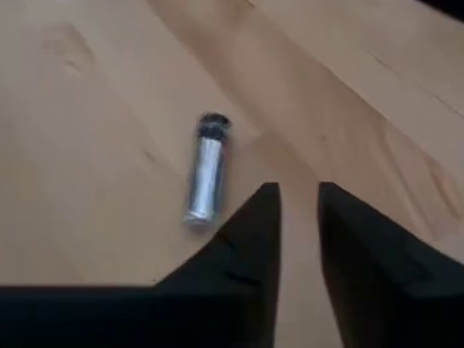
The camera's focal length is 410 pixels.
**Question:** Compute the lateral displacement of the smooth silver-grey battery at 205,169 from the center of the fingertips. Report lengths in centimeters. Say it as you would aloud.
**Answer:** Left: three centimetres

**Question:** How much more forward travel do the fingers need to be level with the smooth silver-grey battery at 205,169 in centimeters? Say it as you would aloud.
**Answer:** Five centimetres

